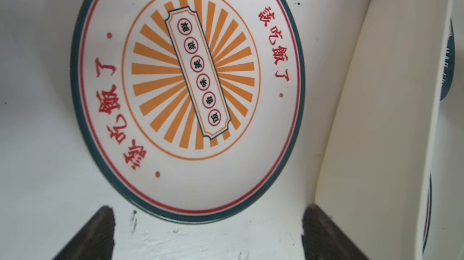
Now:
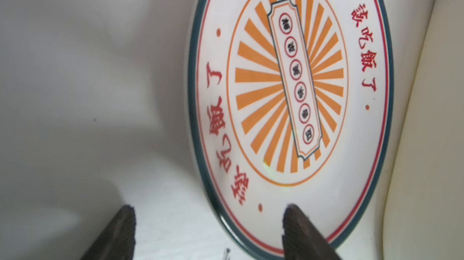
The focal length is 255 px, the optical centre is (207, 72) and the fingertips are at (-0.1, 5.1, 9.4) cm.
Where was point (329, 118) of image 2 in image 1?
[238, 105]
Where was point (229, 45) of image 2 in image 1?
[124, 45]
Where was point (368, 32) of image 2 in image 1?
[277, 30]
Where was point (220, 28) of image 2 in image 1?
[111, 32]
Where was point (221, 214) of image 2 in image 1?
[109, 176]
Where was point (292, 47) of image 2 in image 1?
[192, 46]
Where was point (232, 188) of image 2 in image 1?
[125, 156]
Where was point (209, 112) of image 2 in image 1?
[100, 96]
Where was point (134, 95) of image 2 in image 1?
[31, 82]
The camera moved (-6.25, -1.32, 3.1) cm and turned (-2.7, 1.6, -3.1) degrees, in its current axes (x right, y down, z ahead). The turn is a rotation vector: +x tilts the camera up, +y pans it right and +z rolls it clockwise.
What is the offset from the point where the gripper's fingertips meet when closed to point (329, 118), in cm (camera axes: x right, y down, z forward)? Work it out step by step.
In image 1: (238, 105)
Lens distortion: small
Corrected for the turn = (238, 105) rotated by (2.7, -1.6, 3.1) degrees = (229, 94)
Shift in x = 229 − 329 = -100 px
Pixels from centre = 229 − 207 = 22 px
Depth = (focal length × move right − pixels from centre × move ahead) / shift = (255 × (-6.25) − 22 × 3.1) / (-100) = (-1593.75 − 68.2) / (-100) = -1661.95 / (-100) = 16.6 cm
Right of the camera ≈ 7.9 cm
Down from the camera ≈ 2.8 cm
Offset = (right, down, depth) − fingertips = (7.9, 2.8, 16.6) − (-0.1, 5.1, 9.4) = (8.0, -2.3, 7.2) cm
Is that point where the fingertips would close? no
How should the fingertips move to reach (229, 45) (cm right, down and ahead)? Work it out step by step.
In image 1: (124, 45)
Lens distortion: small
Corrected for the turn = (124, 45) rotated by (2.7, -1.6, 3.1) degrees = (117, 28)
Shift in x = 117 − 229 = -112 px
Pixels from centre = 117 − 207 = -90 px
Depth = (focal length × move right − pixels from centre × move ahead) / shift = (255 × (-6.25) − (-90) × 3.1) / (-112) = (-1593.75 − (-279)) / (-112) = -1314.75 / (-112) = 11.7 cm
Right of the camera = (x − centre x) × depth / focal length = (229 − 207) × 11.7 / 255 = 1.0 cm
Down from the camera = (y − centre y) × depth / focal length = (45 − 72) × 11.7 / 255 = -1.2 cm
Offset = (right, down, depth) − fingertips = (1.0, -1.2, 11.7) − (-0.1, 5.1, 9.4) = (1.1, -6.3, 2.3) cm
Is that point where the fingertips would close? no
